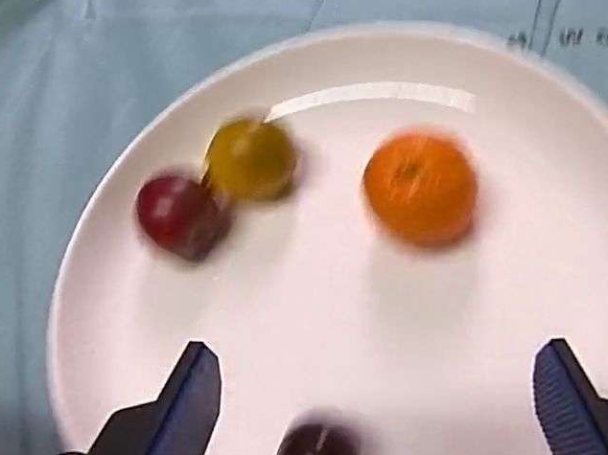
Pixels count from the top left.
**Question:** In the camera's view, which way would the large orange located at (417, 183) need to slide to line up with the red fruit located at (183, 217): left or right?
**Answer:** Left.

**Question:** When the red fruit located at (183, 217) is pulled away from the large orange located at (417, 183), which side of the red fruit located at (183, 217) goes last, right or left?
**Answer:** Right.

